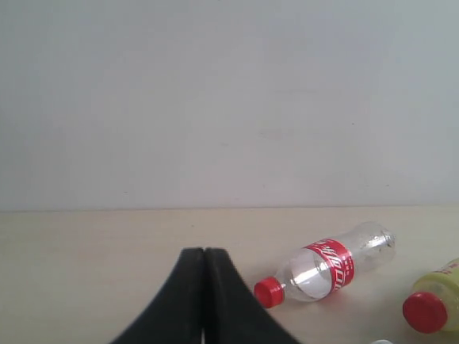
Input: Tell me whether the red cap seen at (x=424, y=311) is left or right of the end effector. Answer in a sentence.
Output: To center on the red cap seen at (x=424, y=311), the arm must translate right.
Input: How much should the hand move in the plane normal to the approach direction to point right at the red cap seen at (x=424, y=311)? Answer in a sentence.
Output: The sideways and vertical offset from the gripper's axis to the red cap seen at (x=424, y=311) is 23.2 cm right and 21.1 cm down.
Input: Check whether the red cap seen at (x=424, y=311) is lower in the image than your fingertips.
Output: Yes.
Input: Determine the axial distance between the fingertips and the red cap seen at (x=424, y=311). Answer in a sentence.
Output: Along where the gripper points, the separation between its tips and the red cap seen at (x=424, y=311) is 23.8 cm.
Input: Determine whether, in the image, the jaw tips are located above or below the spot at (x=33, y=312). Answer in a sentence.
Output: The jaw tips appear above the spot at (x=33, y=312) in the image.
